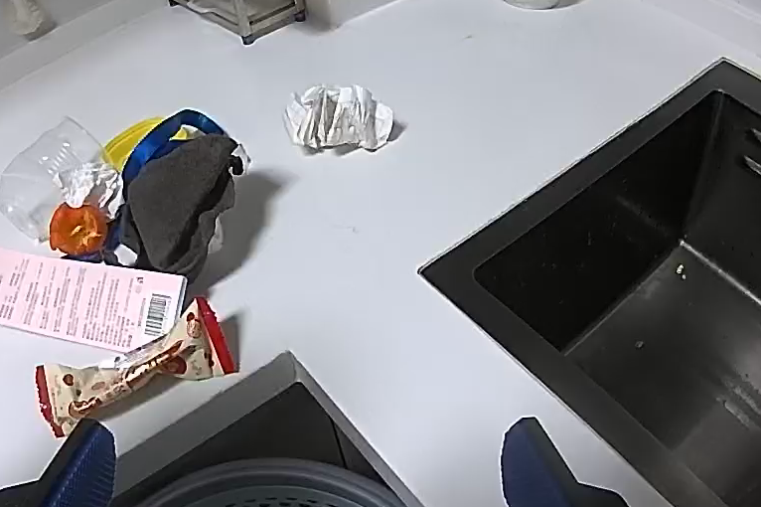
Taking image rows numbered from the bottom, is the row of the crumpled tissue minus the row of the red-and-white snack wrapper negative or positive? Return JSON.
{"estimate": "positive"}

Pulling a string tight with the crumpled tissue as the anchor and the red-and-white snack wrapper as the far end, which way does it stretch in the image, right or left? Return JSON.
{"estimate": "left"}

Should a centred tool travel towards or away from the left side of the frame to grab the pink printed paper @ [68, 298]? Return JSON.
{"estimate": "towards"}

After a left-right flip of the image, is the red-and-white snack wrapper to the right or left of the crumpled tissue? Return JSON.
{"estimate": "right"}

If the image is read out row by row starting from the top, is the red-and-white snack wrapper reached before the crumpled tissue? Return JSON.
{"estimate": "no"}

